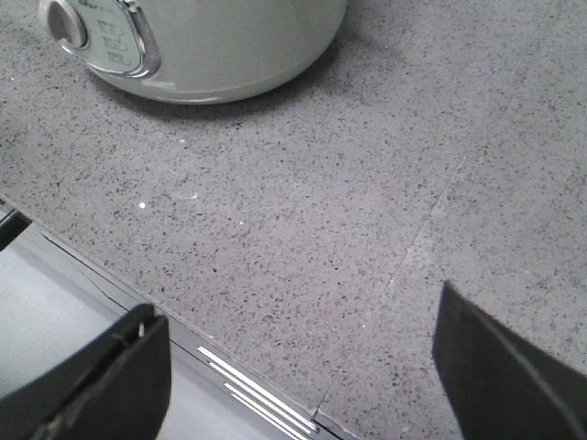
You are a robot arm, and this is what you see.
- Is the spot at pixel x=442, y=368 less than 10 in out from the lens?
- Yes
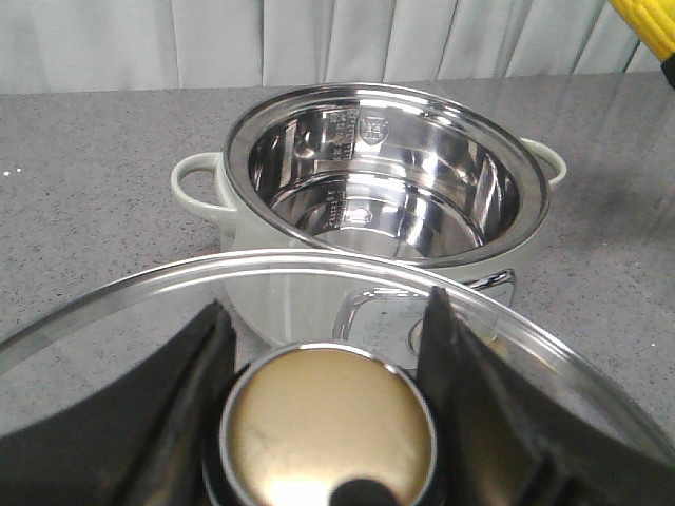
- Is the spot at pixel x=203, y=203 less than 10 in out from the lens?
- No
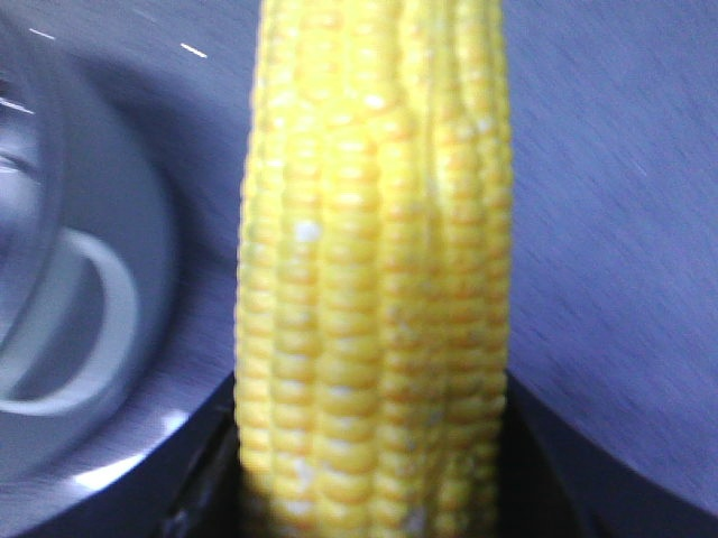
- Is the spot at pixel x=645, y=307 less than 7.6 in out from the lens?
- No
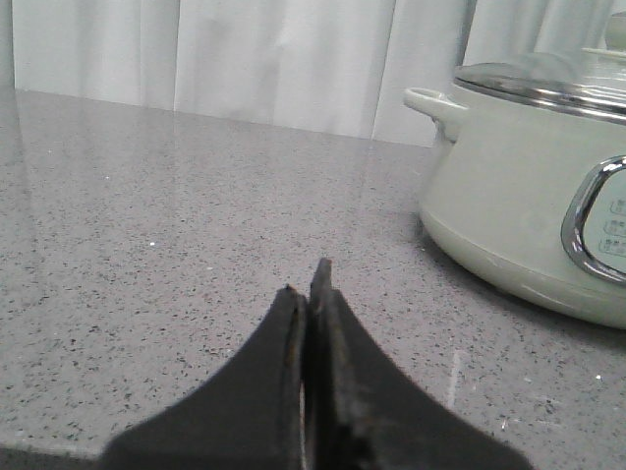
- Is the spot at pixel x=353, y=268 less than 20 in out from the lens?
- Yes
